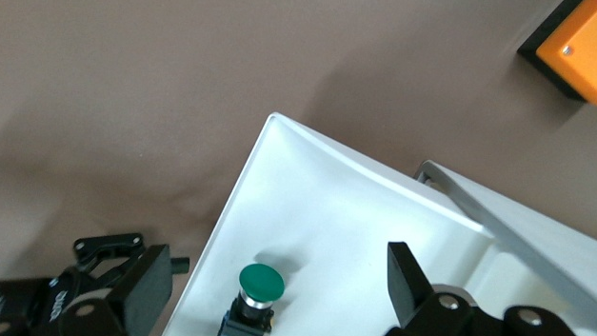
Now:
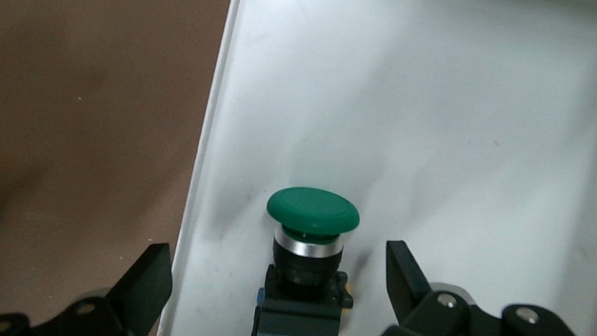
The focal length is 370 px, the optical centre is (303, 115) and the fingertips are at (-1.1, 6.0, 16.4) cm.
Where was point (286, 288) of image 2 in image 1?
[239, 317]
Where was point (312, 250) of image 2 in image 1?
[255, 304]
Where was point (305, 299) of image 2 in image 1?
[247, 324]
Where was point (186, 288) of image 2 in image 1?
[184, 307]
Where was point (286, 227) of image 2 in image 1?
[245, 291]
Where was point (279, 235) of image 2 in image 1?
[241, 291]
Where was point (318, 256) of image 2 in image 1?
[258, 307]
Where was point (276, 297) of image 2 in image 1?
[233, 320]
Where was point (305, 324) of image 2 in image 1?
[245, 335]
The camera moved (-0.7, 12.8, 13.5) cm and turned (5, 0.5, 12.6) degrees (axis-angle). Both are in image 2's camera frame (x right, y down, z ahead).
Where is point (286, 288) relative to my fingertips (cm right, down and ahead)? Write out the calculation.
Match in image 1: (239, 317)
Lens distortion: small
Corrected for the turn = (239, 317) rotated by (-5, -0.5, -12.6) degrees = (284, 371)
Parallax in y = 371 - 288 = 83 px
Pixels from centre = 371 - 115 = 256 px
Depth = (focal length * move down - pixels from centre * move ahead) / parallax = (370 * 12.8 - 256 * 13.5) / 83 = (4736 - 3456) / 83 = 1280 / 83 = 15.4 cm
Right of the camera = (x - centre x) * depth / focal length = (286 - 303) * 15.4 / 370 = -0.7 cm
Down from the camera = (y - centre y) * depth / focal length = (288 - 115) * 15.4 / 370 = 7.2 cm
Offset = (right, down, depth) - fingertips = (-0.7, 7.2, 15.4) - (-1.1, 6.0, 16.4) = (0.4, 1.2, -1.0) cm
Would closing now pinch that exact spot? maybe
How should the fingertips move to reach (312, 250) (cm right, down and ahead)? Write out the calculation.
Match in image 1: (255, 304)
Lens distortion: small
Corrected for the turn = (255, 304) rotated by (-5, -0.5, -12.6) degrees = (297, 353)
Parallax in y = 353 - 250 = 103 px
Pixels from centre = 353 - 115 = 238 px
Depth = (focal length * move down - pixels from centre * move ahead) / parallax = (370 * 12.8 - 238 * 13.5) / 103 = (4736 - 3213) / 103 = 1523 / 103 = 14.8 cm
Right of the camera = (x - centre x) * depth / focal length = (312 - 303) * 14.8 / 370 = 0.4 cm
Down from the camera = (y - centre y) * depth / focal length = (250 - 115) * 14.8 / 370 = 5.4 cm
Offset = (right, down, depth) - fingertips = (0.4, 5.4, 14.8) - (-1.1, 6.0, 16.4) = (1.5, -0.6, -1.6) cm
Would closing now pinch that exact spot? yes
